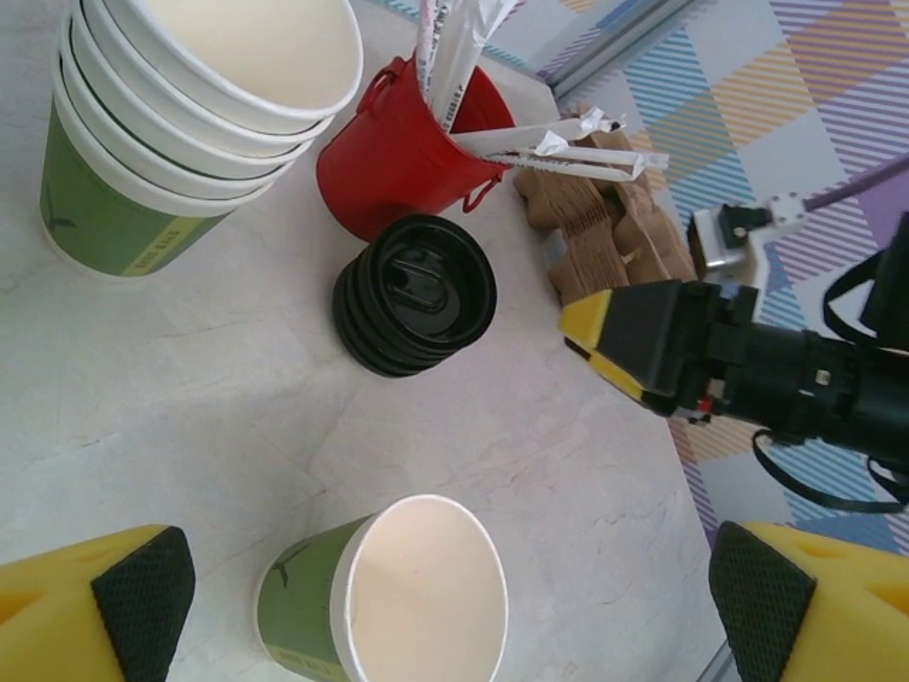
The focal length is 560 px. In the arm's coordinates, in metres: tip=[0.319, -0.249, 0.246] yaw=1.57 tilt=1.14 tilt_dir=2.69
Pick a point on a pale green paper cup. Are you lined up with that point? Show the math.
Pale green paper cup: pixel (423, 610)
Spot straight below the gripper: (85, 611)
Offset right in the image ≈ 0.133 m
Offset up in the image ≈ 0.003 m
Image right, in the arm's axes = (cos(yaw), sin(yaw)) = (cos(1.57), sin(1.57)) = (0.001, 1.000)
Image up, in the arm's axes = (-sin(yaw), cos(yaw)) = (-1.000, 0.001)
Move = offset right * image right + offset up * image up = 0.133 * (0.001, 1.000) + 0.003 * (-1.000, 0.001) = (-0.003, 0.133) m
New position = tip + move = (0.319, -0.249) + (-0.003, 0.133) = (0.316, -0.116) m
Length of the move = sqrt((-0.003)^2 + 0.133^2) = 0.133 m
Lined up (within 0.02 m)? 0.133 >= 0.02, so no
